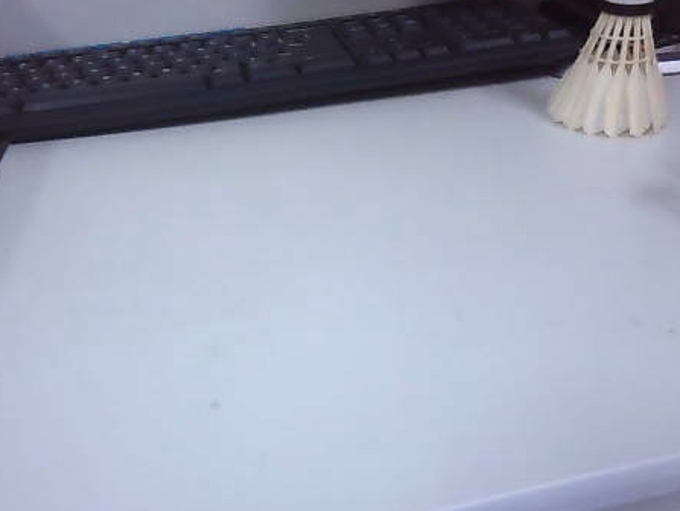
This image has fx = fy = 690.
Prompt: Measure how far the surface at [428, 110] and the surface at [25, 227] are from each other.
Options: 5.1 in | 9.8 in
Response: 9.8 in

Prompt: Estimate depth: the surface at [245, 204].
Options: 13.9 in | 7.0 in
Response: 13.9 in

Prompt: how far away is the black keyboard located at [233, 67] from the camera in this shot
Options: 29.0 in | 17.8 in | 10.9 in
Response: 17.8 in

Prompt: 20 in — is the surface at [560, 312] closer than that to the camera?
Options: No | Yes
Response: Yes

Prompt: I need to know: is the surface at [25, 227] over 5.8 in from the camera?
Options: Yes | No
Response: Yes

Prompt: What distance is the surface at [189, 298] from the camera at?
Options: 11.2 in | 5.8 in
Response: 11.2 in

